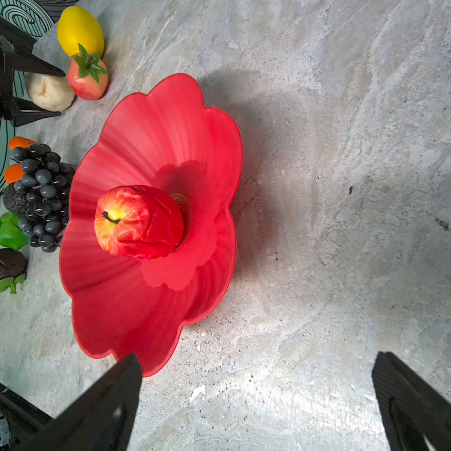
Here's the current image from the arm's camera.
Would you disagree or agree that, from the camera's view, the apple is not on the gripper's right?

Agree.

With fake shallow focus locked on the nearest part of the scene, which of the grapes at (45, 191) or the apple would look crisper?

The apple.

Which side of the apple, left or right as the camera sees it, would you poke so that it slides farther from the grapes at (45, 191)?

Left.

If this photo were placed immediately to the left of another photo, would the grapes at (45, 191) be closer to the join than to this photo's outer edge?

No.

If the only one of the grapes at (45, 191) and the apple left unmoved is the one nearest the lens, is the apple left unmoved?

Yes.

